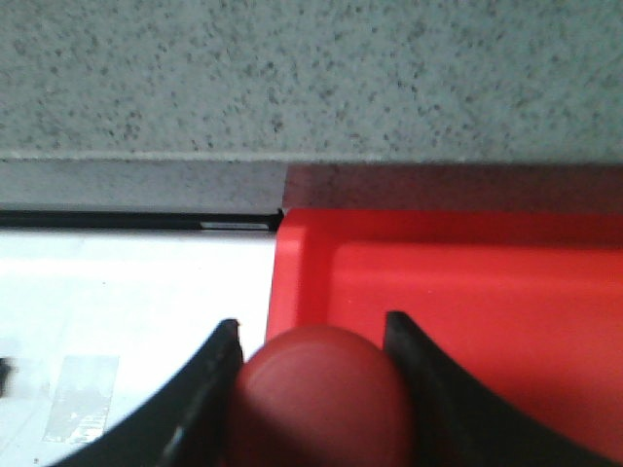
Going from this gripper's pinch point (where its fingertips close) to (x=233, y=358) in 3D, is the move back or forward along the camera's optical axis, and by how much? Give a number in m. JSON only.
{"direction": "back", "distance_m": 0.021}

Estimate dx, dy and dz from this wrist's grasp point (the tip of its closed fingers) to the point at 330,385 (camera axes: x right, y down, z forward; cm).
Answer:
(0.1, -0.1, -2.5)

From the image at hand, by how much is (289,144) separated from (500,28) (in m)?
0.09

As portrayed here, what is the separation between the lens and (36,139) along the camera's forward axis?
19.3 cm

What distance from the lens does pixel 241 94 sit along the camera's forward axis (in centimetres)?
18.9

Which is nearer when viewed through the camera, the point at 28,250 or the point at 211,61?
the point at 211,61

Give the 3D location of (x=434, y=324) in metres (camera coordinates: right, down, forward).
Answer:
(0.061, 0.049, 0.231)

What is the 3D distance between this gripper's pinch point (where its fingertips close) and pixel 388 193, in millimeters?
89

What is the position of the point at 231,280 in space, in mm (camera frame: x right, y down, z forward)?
(-41, 31, 258)

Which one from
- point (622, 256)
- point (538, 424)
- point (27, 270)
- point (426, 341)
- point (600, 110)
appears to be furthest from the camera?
point (27, 270)

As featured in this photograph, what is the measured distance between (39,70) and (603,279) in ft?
0.90

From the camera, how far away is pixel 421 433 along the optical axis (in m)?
0.08

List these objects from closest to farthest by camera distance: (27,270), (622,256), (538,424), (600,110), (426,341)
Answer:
1. (538,424)
2. (426,341)
3. (600,110)
4. (622,256)
5. (27,270)

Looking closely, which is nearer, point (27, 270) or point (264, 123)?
point (264, 123)

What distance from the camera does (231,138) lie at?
18.0cm

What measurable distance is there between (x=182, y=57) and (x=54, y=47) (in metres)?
0.06

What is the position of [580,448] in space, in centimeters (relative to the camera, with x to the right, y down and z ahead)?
(3.5, 2.9, 6.2)

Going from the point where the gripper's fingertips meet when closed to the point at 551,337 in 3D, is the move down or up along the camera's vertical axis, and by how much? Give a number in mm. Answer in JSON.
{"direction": "down", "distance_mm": 21}

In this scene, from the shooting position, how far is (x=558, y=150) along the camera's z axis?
0.524 ft

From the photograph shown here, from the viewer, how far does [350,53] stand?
0.19m

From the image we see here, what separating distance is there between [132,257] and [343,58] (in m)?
0.16

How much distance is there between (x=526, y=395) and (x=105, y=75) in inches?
8.97

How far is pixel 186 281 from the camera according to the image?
261mm

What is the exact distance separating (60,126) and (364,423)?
170mm

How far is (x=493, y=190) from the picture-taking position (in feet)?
0.59

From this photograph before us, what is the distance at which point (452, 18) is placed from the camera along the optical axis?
0.630 ft

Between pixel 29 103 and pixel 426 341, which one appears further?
pixel 29 103
